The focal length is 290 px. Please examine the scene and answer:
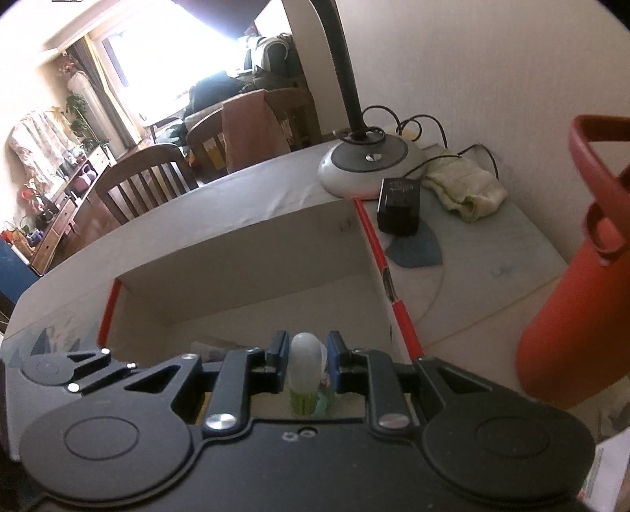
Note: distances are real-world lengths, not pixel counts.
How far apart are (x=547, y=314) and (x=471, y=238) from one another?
0.172m

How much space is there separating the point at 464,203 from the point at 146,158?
3.258 feet

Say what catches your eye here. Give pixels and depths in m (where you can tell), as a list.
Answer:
- tall red flask [571,315]
- black adapter [400,213]: 0.327 m
- crumpled cloth [465,189]: 0.355 m

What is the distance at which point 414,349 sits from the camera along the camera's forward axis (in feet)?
0.512

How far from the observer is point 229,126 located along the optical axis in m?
0.873

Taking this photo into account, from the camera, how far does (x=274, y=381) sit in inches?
3.64

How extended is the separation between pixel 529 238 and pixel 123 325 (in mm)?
491

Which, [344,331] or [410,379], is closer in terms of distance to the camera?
[410,379]

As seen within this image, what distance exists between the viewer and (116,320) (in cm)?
25.7

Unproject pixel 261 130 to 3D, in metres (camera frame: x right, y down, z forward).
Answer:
(-0.164, -0.463, 0.899)

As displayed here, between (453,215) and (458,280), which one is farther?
(453,215)

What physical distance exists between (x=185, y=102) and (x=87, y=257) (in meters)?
3.066

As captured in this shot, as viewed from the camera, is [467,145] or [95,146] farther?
[95,146]

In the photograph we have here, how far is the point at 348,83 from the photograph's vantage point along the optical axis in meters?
0.384

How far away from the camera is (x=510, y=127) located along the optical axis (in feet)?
1.081

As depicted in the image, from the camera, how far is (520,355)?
0.207 metres

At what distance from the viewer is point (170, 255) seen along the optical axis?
0.272 metres

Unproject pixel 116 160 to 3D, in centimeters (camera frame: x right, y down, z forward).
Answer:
(-312.4, -175.4, 374.6)
